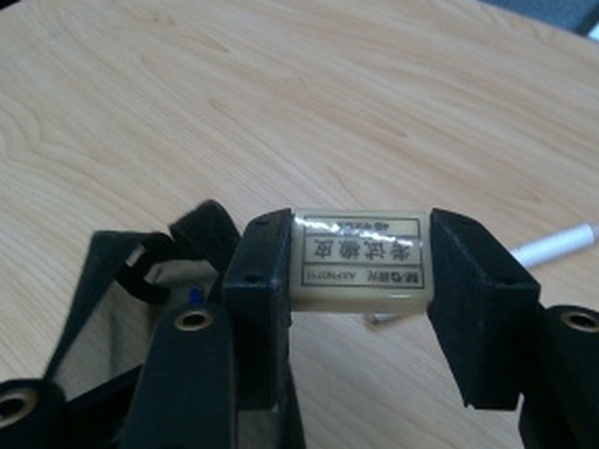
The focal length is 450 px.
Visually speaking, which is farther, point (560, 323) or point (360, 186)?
point (360, 186)

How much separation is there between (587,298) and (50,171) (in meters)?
0.351

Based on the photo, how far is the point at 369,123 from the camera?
1.079 feet

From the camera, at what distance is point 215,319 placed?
0.234ft

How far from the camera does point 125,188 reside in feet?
1.014

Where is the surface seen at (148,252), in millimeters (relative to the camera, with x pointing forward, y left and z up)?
(237, 78, -15)

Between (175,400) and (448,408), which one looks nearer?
(175,400)

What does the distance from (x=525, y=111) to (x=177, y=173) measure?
0.835 ft

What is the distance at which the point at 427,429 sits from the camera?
0.687ft

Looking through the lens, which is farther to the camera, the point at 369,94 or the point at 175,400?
the point at 369,94

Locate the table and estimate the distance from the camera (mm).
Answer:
[188, 104], 353 mm

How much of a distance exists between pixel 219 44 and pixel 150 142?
0.404ft

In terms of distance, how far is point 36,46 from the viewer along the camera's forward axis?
0.414 meters

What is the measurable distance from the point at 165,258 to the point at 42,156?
159 millimetres

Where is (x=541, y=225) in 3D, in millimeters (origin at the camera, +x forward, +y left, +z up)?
(269, -148, -1)

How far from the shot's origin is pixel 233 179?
30.7cm

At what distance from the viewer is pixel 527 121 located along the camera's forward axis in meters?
0.320

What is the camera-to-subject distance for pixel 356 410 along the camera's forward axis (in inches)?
8.53
